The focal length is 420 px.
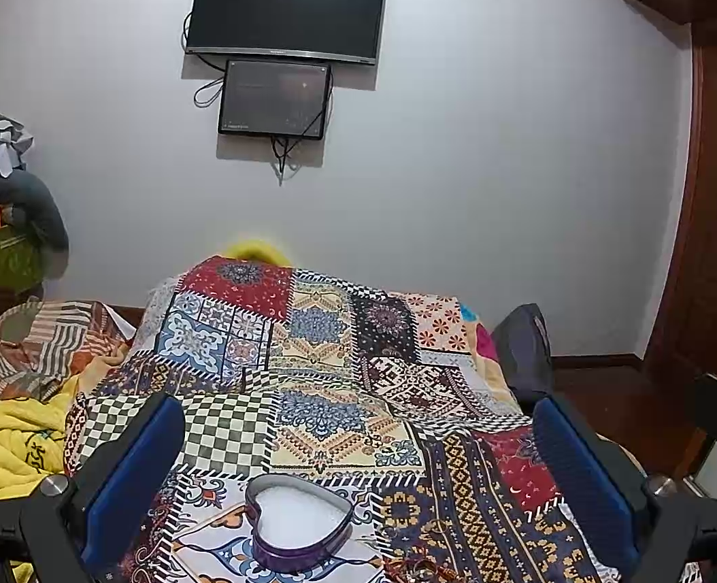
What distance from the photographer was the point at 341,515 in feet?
1.179

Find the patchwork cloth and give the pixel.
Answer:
[331,384]

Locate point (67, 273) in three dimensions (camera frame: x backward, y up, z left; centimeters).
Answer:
(-155.1, 7.2, 131.3)

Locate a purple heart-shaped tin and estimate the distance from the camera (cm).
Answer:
[298, 527], 33.2 cm

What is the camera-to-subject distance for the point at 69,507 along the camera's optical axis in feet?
0.200

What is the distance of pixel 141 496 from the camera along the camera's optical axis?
8.2 cm

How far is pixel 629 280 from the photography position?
6.249 feet

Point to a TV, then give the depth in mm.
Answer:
[287, 10], 1287 mm

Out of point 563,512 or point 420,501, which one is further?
point 420,501

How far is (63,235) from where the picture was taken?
1.452 meters

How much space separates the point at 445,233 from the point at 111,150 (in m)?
1.439

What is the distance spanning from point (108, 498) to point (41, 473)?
0.536 m

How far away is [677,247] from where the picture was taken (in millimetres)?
1746

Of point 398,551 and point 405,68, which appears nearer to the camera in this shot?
point 398,551

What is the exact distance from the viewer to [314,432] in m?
0.466

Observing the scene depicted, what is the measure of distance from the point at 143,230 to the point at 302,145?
0.741m

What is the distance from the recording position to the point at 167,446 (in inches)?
3.84

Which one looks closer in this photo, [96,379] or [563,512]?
[563,512]

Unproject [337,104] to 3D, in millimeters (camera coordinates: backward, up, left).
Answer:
(-1493, 717, 83)

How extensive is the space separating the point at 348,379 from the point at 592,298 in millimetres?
1675
